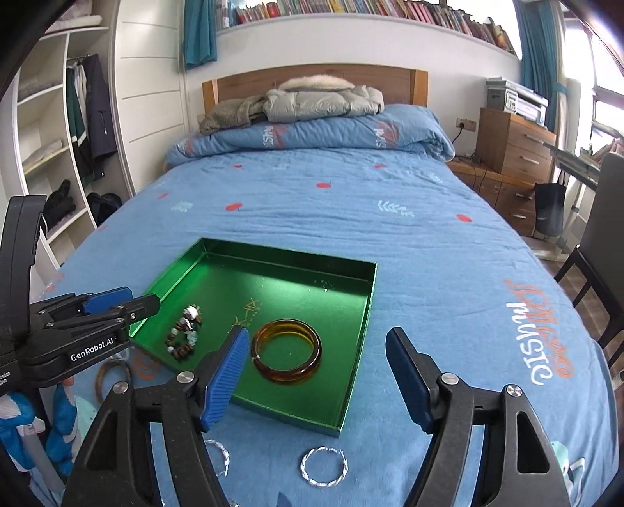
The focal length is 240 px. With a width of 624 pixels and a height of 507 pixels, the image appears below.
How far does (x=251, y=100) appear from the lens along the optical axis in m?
1.04

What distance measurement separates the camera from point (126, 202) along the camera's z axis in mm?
743

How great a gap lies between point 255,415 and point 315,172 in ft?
2.36

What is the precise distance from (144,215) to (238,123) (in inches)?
29.10

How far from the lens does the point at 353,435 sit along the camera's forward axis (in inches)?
6.99

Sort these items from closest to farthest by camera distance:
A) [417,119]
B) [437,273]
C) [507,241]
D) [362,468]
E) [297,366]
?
1. [362,468]
2. [297,366]
3. [437,273]
4. [507,241]
5. [417,119]

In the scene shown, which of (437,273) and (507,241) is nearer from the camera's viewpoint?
(437,273)

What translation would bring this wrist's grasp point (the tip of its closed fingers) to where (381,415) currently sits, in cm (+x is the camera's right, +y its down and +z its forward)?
(5.9, 10.5, 6.2)

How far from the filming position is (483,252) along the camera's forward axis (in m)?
0.39

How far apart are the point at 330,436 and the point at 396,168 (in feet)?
2.85

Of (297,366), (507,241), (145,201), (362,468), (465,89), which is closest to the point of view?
(362,468)

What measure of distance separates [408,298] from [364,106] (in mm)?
1072

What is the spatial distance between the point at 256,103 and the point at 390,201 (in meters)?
0.98

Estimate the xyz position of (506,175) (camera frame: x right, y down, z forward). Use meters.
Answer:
(1.219, -0.586, 1.111)

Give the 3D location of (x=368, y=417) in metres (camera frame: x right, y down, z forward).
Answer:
(0.048, 0.143, 0.190)

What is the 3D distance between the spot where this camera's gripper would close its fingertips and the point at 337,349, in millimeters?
139

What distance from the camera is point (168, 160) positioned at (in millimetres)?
1102

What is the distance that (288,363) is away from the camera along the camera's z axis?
0.24 m

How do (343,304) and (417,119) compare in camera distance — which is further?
(417,119)

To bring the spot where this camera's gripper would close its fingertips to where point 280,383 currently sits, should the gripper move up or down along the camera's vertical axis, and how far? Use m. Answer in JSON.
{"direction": "down", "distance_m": 0.083}

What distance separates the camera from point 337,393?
214mm

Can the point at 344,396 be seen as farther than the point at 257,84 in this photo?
No

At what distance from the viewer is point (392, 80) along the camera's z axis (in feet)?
3.79

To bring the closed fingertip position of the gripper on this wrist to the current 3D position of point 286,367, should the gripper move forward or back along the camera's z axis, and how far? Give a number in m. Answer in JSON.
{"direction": "forward", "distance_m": 0.106}

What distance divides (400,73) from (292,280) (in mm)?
1590

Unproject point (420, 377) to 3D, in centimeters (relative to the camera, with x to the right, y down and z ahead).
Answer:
(3.8, 4.1, 7.6)

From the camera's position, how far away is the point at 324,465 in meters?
0.15
